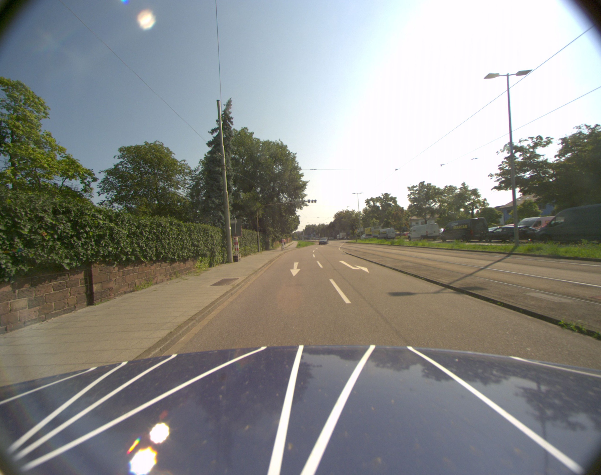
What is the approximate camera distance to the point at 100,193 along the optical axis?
18196 mm

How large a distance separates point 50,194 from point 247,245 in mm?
15603

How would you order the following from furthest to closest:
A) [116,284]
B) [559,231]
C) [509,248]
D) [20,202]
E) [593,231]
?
[559,231] > [593,231] > [509,248] > [116,284] > [20,202]

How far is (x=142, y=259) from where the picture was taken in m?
6.62

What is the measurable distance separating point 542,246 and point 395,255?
6.63 metres

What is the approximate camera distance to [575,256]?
27.5ft

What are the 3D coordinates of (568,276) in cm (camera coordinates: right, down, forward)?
(778, 106, 616)

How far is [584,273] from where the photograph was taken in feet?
21.0

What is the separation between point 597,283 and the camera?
531 cm

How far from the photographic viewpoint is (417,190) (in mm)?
36945

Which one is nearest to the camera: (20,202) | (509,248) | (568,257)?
(20,202)

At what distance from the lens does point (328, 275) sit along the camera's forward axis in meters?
8.44

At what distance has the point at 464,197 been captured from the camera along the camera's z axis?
26.5 m

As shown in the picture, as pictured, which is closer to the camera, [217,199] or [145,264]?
[145,264]

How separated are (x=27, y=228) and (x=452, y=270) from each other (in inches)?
455

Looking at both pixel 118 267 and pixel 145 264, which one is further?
pixel 145 264

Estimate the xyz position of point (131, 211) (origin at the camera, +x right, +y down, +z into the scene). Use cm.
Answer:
(-1599, -264, 1977)

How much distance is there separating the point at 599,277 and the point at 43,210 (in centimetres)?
1345

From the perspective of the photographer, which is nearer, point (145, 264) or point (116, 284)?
point (116, 284)

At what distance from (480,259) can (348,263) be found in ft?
20.3

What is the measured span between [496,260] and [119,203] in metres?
27.3

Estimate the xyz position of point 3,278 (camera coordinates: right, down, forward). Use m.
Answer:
(-4.97, 0.65, 3.52)

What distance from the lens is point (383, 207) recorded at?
179 feet
